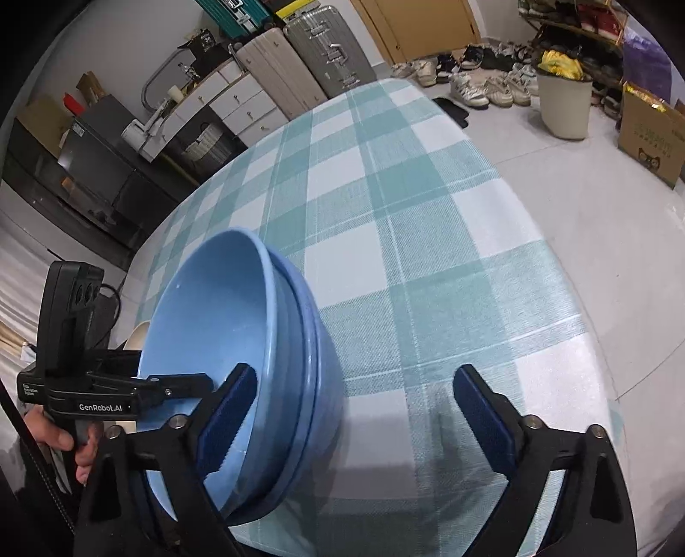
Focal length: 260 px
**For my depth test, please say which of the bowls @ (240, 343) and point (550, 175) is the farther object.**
point (550, 175)

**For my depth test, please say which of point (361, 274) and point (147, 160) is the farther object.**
point (147, 160)

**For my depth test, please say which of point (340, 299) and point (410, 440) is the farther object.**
point (340, 299)

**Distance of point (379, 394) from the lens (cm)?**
16.8

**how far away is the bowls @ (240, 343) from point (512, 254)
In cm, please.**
20.8

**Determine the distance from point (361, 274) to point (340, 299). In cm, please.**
2.7

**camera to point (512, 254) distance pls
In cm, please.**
16.4

